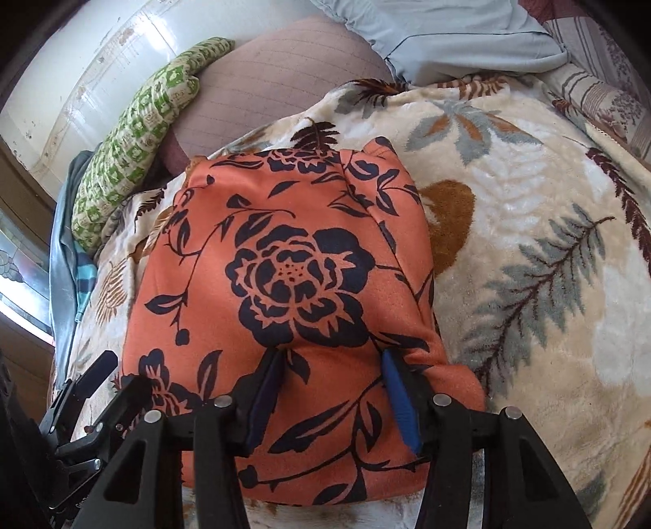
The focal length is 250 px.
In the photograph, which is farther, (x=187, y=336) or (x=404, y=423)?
(x=187, y=336)

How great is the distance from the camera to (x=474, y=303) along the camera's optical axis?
132 mm

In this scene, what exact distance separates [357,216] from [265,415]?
0.354 feet

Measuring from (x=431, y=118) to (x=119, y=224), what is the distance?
2.138 ft

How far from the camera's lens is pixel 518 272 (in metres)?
0.130

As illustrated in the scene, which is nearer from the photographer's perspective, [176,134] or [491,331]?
[491,331]

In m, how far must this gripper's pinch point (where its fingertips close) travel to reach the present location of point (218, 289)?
0.073

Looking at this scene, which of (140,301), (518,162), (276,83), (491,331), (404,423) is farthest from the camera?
(276,83)

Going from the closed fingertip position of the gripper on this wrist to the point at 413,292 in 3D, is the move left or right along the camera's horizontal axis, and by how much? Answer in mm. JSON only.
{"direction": "right", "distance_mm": 40}

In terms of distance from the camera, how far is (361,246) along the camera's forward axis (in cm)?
12.3

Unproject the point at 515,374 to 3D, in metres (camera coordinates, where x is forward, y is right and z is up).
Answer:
(0.103, 0.101, -0.047)

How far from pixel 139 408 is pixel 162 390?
0.024 meters

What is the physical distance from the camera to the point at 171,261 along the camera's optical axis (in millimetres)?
149

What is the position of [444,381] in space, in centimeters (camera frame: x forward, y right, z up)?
(9.5, 4.9, -4.1)

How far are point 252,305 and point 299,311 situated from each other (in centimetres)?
2.5

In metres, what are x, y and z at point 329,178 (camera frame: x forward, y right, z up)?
(0.159, 0.000, 0.074)

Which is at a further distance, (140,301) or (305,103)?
(305,103)

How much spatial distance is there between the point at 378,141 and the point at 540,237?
0.511ft

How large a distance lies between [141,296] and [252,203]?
4.19 inches

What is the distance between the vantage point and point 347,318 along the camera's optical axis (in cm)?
11.4

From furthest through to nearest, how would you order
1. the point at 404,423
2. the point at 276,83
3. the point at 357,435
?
the point at 276,83 > the point at 357,435 > the point at 404,423

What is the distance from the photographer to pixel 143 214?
1.248 ft

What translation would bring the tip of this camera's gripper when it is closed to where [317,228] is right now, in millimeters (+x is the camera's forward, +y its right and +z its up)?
(1, -8, 68)

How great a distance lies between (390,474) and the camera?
0.284 feet

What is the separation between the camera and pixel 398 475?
0.281 ft

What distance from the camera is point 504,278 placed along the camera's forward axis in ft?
0.435

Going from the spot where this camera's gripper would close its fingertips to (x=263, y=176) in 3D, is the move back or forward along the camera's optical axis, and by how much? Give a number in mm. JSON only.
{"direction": "forward", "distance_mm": 44}
